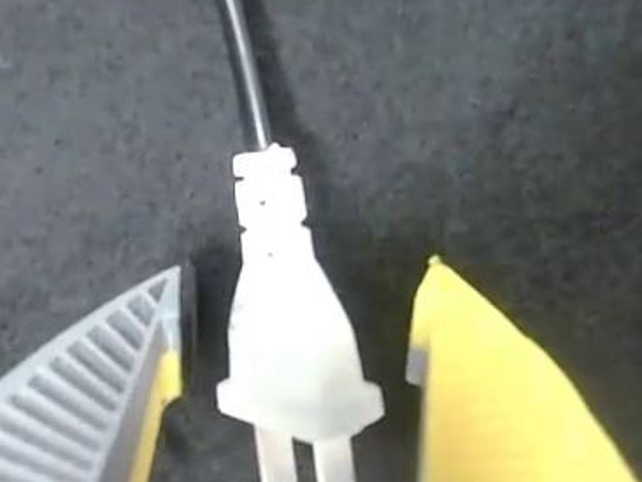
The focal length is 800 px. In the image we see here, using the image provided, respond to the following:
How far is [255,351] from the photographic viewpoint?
10.8 cm

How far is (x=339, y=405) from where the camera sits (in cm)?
10.7

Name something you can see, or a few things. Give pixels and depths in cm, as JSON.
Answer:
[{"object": "white two-prong plug", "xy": [293, 356], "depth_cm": 10.7}]

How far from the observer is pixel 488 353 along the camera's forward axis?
0.355ft

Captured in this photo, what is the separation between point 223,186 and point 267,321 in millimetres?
22

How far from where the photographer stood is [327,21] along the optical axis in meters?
0.107

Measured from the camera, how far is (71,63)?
109 millimetres

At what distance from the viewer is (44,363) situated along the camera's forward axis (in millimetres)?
102

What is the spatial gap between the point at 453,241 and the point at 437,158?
12 millimetres

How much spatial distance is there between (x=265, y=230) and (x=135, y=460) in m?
0.034

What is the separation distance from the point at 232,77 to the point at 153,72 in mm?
11

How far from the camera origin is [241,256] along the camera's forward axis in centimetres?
12.0

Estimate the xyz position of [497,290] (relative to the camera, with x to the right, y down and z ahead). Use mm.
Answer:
(25, 7, 121)

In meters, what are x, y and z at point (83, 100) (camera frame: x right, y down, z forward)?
(-0.034, -0.020, 0.111)

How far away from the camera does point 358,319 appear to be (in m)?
0.122
